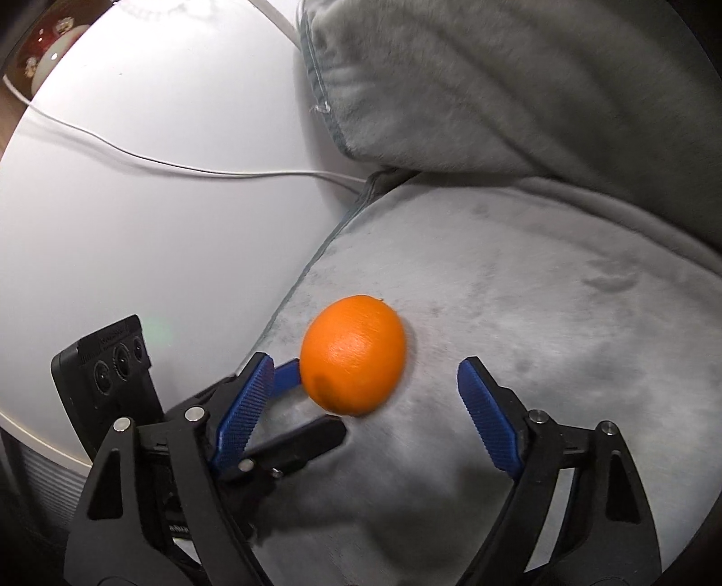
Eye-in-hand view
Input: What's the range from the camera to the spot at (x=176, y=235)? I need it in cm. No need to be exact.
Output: 21 cm
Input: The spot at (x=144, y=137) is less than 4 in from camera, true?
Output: no
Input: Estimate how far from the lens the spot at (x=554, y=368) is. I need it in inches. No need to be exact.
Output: 5 in
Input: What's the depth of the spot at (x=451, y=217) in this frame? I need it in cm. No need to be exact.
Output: 21 cm
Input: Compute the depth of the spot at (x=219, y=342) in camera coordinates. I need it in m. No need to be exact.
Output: 0.27 m
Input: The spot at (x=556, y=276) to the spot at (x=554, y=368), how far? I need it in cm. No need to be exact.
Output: 6 cm
